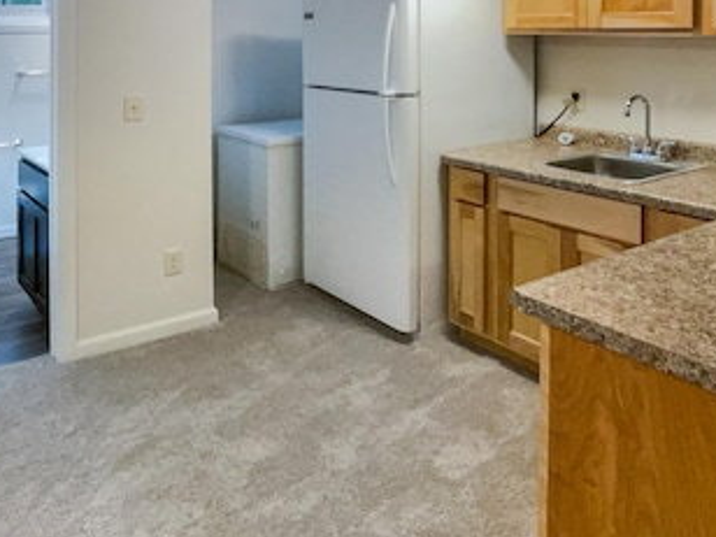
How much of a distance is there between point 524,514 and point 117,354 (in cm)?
210

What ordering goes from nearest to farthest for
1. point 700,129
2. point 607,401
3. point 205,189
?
point 607,401, point 700,129, point 205,189

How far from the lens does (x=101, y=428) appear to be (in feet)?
10.4

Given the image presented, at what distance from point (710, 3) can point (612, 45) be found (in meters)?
0.82

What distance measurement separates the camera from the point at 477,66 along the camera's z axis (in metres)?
4.00

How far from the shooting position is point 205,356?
388 cm

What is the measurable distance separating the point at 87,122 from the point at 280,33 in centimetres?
223

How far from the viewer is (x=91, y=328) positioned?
12.8 ft

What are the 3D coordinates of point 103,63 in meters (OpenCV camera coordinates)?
(-1.08, -0.86, 3.76)

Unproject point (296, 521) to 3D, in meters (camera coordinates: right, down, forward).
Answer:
(-0.18, 0.75, 2.53)

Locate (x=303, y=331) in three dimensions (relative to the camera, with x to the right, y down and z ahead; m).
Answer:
(-0.26, 0.31, 4.21)

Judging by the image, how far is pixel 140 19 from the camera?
3.85 meters

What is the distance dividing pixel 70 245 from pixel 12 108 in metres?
2.45

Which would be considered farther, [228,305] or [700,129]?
[228,305]

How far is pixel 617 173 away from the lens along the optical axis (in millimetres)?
3707

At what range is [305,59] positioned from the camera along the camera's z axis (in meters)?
4.43

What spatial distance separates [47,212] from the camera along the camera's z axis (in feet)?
13.1

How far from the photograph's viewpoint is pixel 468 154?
3868 millimetres

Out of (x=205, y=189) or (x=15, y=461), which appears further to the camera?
(x=205, y=189)

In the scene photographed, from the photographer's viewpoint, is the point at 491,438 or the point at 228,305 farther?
the point at 228,305

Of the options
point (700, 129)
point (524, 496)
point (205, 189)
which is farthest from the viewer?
point (205, 189)

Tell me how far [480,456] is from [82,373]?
1.76 metres

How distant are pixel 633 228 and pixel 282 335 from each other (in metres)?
1.76
